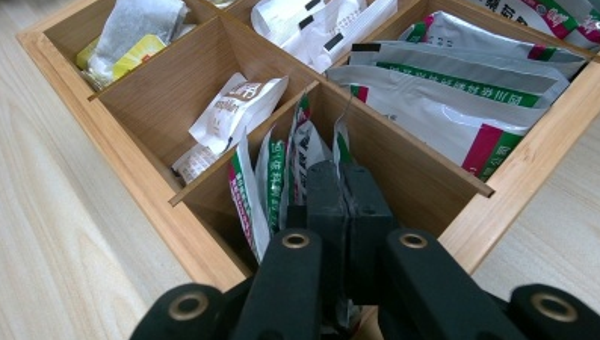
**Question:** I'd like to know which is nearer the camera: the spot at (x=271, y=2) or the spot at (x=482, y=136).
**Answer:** the spot at (x=482, y=136)

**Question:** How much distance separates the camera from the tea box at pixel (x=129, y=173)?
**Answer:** 4.6 in

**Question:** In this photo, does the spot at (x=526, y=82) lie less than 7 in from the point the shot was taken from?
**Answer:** yes

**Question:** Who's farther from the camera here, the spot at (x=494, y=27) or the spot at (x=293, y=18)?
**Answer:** the spot at (x=293, y=18)

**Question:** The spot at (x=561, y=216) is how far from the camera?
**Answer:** 6.3 in

